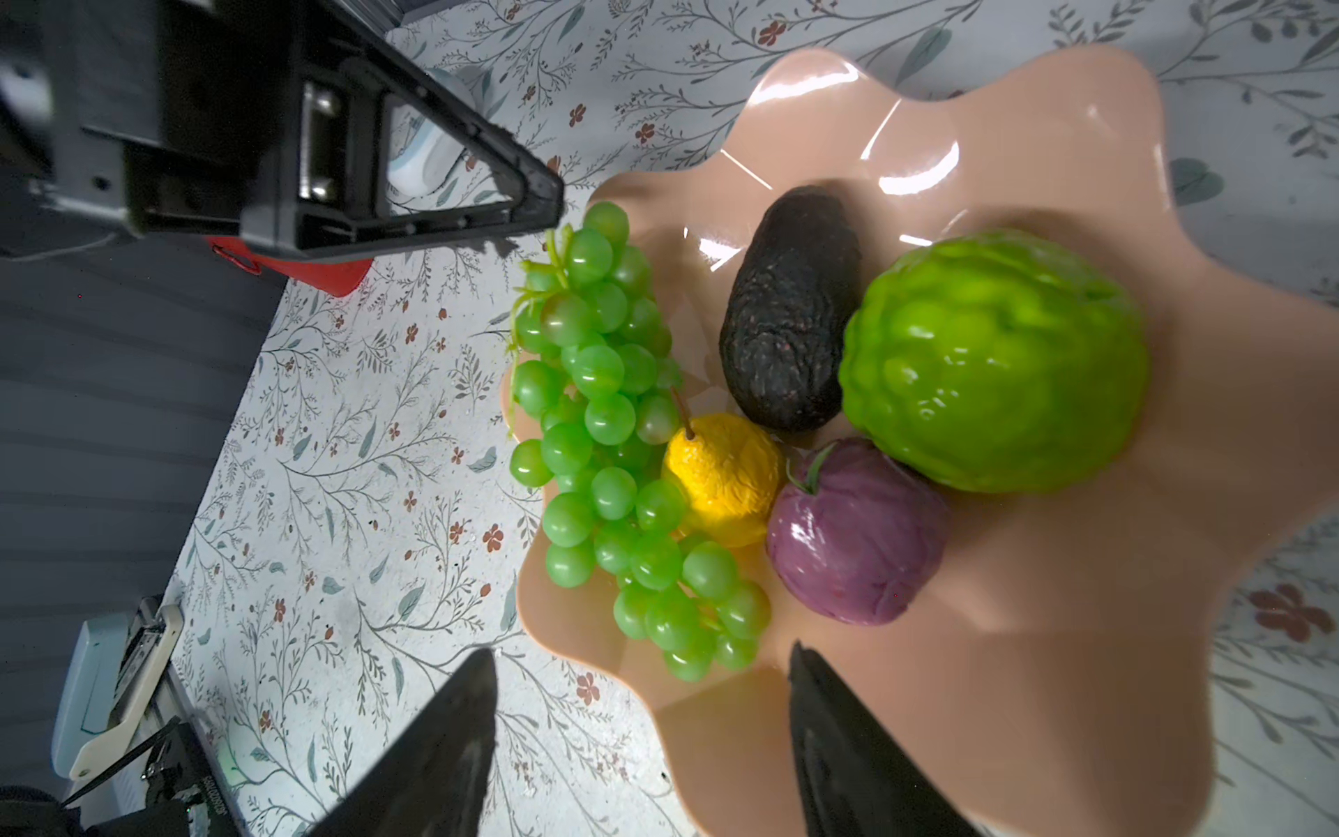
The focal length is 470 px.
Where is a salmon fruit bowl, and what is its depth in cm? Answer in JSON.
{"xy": [1086, 616], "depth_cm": 12.7}
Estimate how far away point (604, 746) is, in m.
0.23
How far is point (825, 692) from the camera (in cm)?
7.8
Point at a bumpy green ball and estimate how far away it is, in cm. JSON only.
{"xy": [992, 363], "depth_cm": 11.2}
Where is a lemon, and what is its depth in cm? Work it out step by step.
Pixel: (724, 471)
Edge pixels: (702, 532), (743, 417)
Size in pixels = √((743 - 702)² + (532 - 417)²) = 122 px
Real size ≈ 4.4 cm
Distance from the camera = focal length · real size / size in pixels = 470 · 4.4 / 122 = 17.0 cm
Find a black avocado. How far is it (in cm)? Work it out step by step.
Pixel: (790, 311)
Edge pixels: (768, 429), (817, 187)
Size in pixels = √((817 - 768)² + (429 - 187)²) = 247 px
Real size ≈ 9.0 cm
Distance from the camera = focal length · real size / size in pixels = 470 · 9.0 / 247 = 17.1 cm
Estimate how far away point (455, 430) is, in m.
0.34
